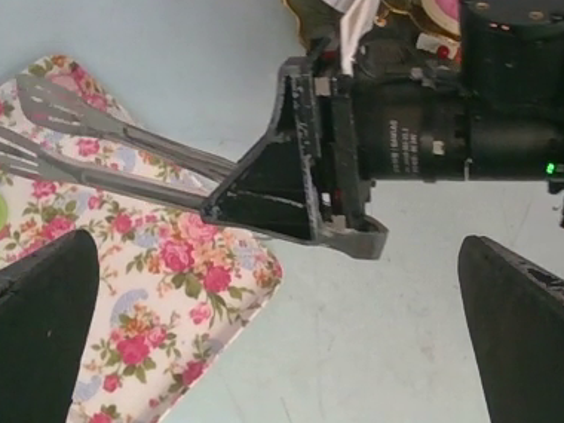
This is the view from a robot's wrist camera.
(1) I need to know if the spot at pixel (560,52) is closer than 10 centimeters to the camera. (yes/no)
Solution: no
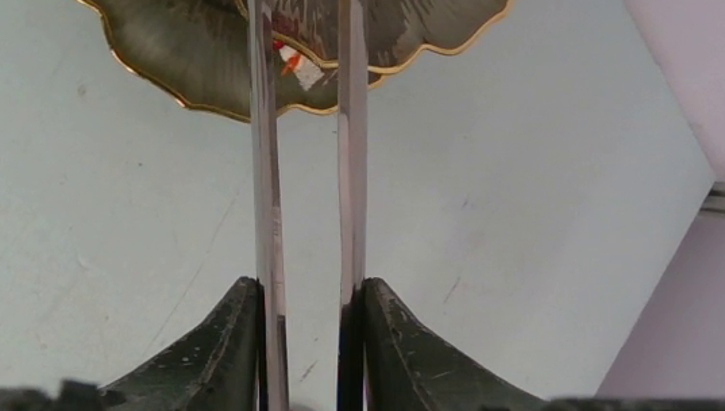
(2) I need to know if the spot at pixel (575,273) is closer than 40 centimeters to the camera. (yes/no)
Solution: no
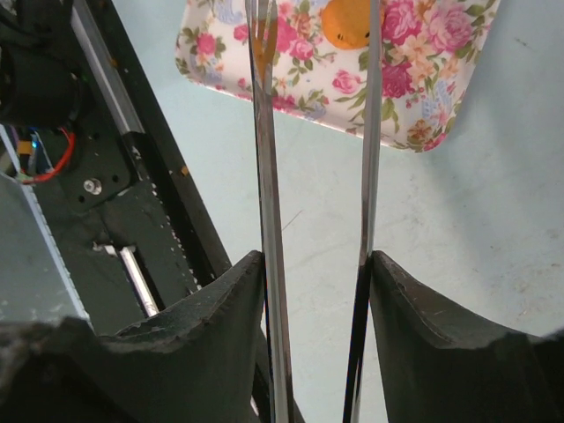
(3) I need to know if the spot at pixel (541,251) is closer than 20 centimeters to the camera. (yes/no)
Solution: no
